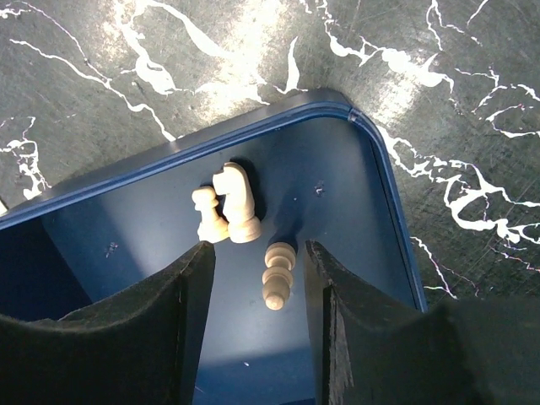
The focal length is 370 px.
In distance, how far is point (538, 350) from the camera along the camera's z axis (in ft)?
0.101

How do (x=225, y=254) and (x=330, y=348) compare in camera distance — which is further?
(x=225, y=254)

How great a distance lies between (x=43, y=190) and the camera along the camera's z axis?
0.201 m

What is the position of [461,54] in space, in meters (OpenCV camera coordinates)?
(0.083, -0.064, 0.156)

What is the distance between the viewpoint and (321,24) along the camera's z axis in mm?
157

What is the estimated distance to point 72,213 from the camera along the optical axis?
202 millimetres

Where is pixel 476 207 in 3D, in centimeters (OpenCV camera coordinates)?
(10.3, 0.3, 18.0)

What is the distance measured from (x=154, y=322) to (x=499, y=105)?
0.168 m

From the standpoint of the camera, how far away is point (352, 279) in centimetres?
9.9

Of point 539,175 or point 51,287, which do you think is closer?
point 539,175

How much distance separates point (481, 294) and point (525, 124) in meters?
0.093

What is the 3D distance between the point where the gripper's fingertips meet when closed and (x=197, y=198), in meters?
0.049

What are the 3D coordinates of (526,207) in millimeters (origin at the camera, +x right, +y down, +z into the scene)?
(128, 3, 178)

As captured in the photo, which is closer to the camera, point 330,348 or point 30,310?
point 330,348

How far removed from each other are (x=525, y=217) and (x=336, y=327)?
0.516ft

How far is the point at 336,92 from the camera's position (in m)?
0.161

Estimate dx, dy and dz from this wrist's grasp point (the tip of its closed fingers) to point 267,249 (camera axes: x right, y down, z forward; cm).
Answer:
(0.4, 0.6, 4.7)

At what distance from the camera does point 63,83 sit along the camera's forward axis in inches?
7.01

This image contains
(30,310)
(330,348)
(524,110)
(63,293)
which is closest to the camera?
(330,348)

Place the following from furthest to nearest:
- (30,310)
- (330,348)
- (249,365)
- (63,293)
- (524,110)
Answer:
(249,365), (63,293), (30,310), (524,110), (330,348)

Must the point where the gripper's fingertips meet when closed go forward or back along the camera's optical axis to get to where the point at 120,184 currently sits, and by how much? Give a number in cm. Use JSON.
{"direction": "back", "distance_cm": 2.0}

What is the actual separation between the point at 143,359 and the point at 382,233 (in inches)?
5.73

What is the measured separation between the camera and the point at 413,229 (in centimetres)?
18.7

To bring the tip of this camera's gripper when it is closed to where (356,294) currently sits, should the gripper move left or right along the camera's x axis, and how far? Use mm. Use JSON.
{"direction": "right", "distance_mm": 27}

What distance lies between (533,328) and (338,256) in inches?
6.52

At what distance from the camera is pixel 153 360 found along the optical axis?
73 millimetres

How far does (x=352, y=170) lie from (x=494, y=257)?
0.092m
